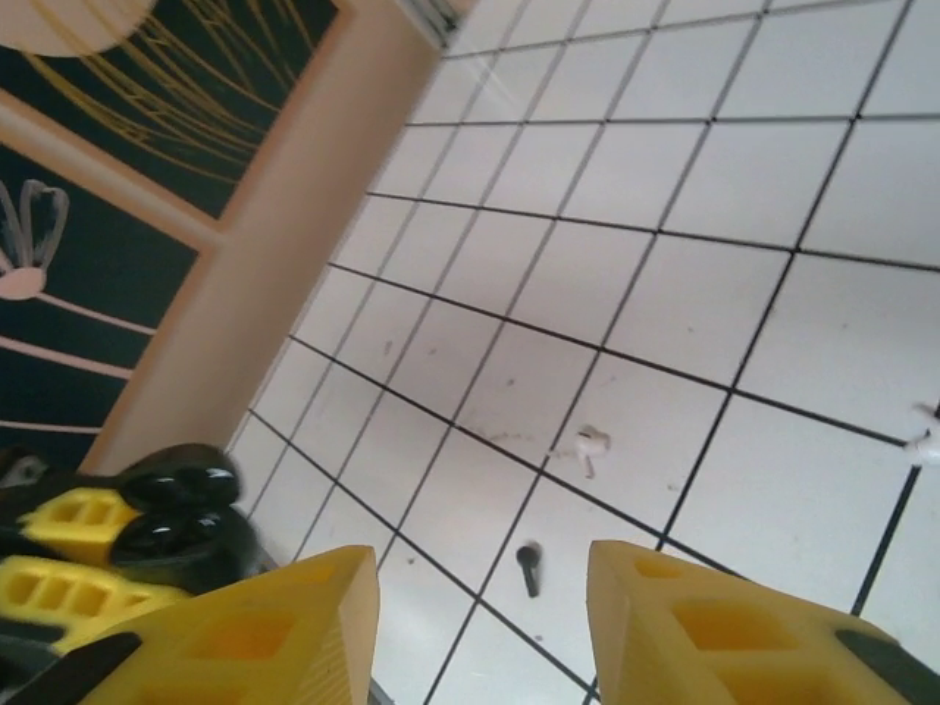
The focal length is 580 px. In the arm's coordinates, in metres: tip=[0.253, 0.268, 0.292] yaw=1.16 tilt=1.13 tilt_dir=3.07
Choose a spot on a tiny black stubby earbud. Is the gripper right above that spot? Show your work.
Tiny black stubby earbud: pixel (529, 566)
Going straight down, the gripper lands at: (810, 664)
Offset right in the image ≈ -0.151 m
Offset up in the image ≈ 0.067 m
Image right, in the arm's axes = (cos(yaw), sin(yaw)) = (cos(1.16), sin(1.16)) = (0.399, 0.917)
Image up, in the arm's axes = (-sin(yaw), cos(yaw)) = (-0.917, 0.399)
Move = offset right · image right + offset up · image up = -0.151 · (0.399, 0.917) + 0.067 · (-0.917, 0.399) = (-0.122, -0.112) m
New position = tip + move = (0.253, 0.268) + (-0.122, -0.112) = (0.131, 0.156) m
Distance to move = √((-0.122)² + (-0.112)²) = 0.166 m
Lined up (within 0.02 m)? 0.166 ≥ 0.02, so no
